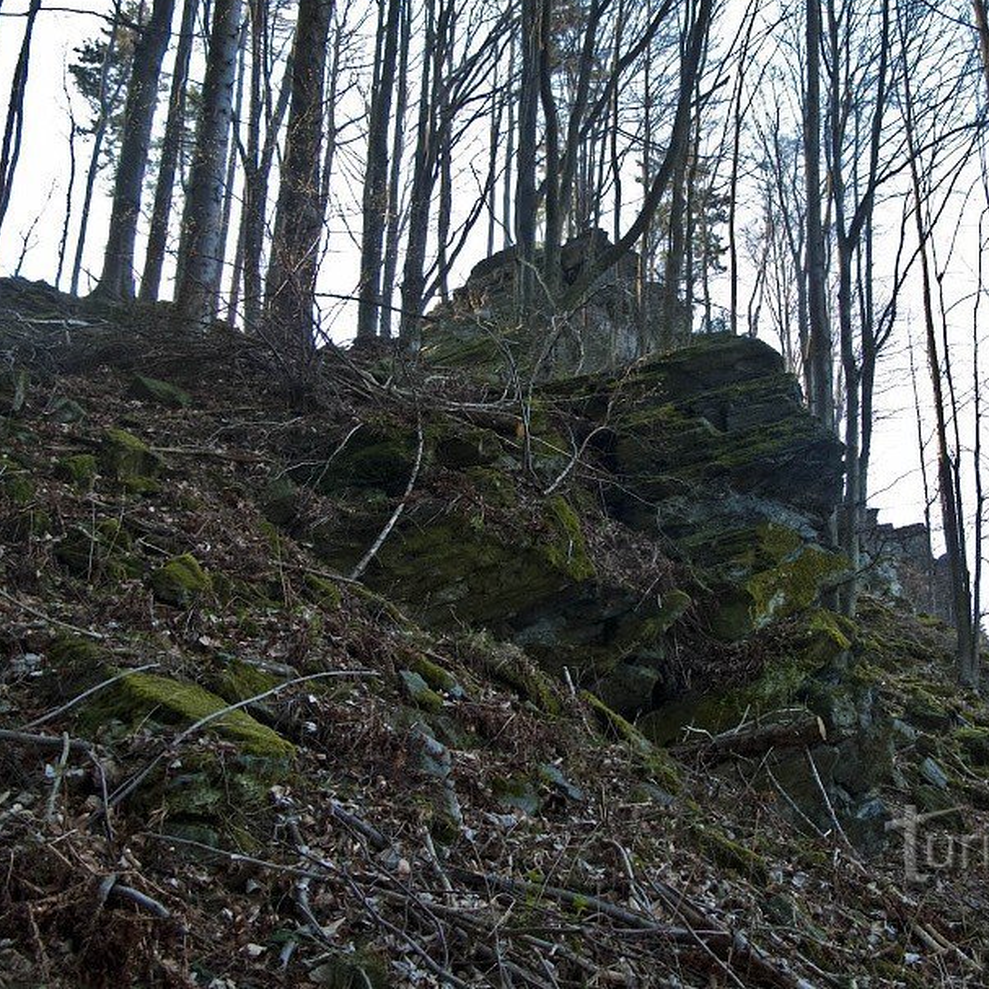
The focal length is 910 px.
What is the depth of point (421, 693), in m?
4.422
